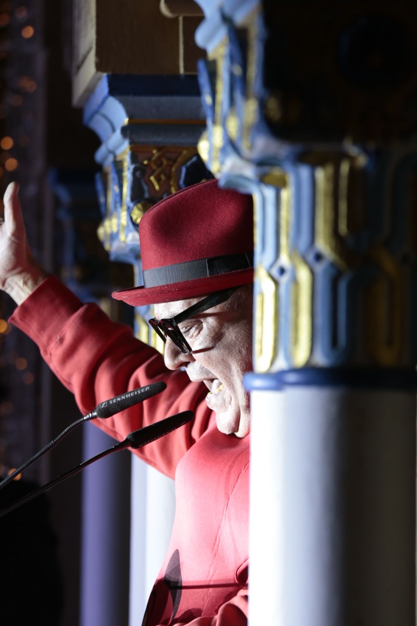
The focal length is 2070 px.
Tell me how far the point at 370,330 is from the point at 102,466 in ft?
13.9

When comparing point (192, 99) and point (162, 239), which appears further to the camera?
point (192, 99)

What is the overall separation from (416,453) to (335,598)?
0.17m

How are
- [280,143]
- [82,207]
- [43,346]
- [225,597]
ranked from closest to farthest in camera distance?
[280,143] → [225,597] → [43,346] → [82,207]

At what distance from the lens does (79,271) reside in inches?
302

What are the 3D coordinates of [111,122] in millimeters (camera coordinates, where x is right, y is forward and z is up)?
(-224, 4770, 439)

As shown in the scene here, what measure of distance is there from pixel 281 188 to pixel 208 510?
3.43 ft

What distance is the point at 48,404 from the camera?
8.70m

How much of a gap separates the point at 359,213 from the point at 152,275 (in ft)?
4.06

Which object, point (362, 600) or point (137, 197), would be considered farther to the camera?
point (137, 197)

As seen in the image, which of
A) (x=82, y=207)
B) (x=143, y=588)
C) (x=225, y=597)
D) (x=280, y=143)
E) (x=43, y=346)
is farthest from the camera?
(x=82, y=207)

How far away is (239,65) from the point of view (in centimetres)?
215

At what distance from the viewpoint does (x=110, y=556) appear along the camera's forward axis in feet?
20.7

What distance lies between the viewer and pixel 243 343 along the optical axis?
322 centimetres

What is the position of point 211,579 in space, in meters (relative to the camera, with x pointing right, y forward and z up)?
(0.00, 3.13, -0.40)

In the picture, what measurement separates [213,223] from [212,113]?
976mm

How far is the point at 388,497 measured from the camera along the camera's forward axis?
211cm

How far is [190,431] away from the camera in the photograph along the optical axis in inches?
153

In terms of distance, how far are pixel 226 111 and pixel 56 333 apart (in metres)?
1.91

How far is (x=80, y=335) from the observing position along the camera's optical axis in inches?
160

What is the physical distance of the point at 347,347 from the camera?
6.99ft

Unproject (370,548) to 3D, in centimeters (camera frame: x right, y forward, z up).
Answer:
(16, 210, -24)

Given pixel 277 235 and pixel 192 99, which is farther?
pixel 192 99
